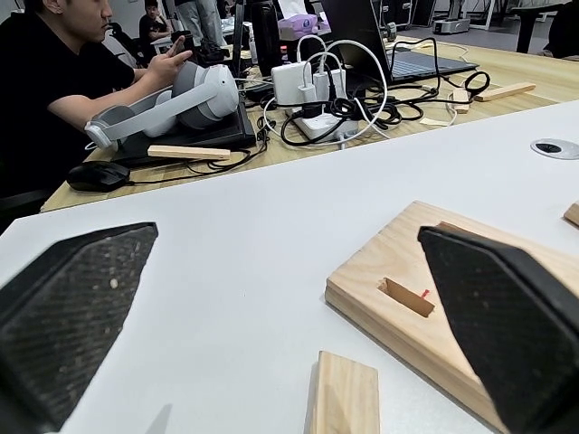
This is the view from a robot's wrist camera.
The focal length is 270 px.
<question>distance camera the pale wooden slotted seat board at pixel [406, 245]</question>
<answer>Approx. 21.8 centimetres.</answer>
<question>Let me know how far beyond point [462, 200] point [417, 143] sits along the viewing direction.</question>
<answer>Approx. 11.0 centimetres.</answer>
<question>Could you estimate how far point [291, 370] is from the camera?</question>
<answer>Approx. 18.2 centimetres.</answer>
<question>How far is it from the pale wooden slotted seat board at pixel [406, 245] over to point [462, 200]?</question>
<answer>Approx. 12.6 centimetres.</answer>
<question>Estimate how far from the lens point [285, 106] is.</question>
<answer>Approx. 53.1 centimetres.</answer>
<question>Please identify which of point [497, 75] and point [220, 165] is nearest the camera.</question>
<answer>Point [220, 165].</answer>
